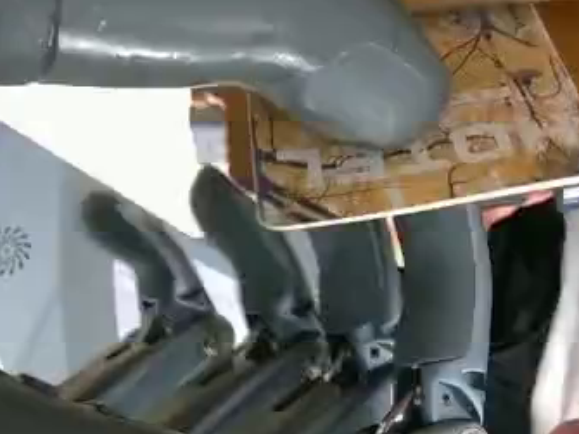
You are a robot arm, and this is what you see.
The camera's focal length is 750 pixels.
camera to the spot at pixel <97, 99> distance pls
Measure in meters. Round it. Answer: Roughly 0.43 meters.
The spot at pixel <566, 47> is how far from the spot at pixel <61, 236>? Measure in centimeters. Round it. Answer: Roughly 138 centimeters.
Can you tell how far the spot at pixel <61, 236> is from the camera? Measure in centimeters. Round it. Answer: Roughly 145 centimeters.
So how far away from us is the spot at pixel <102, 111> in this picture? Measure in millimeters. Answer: Roughly 445 millimeters.
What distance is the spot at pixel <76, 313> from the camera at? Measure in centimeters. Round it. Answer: Roughly 142 centimeters.
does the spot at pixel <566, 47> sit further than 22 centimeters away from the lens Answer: No.
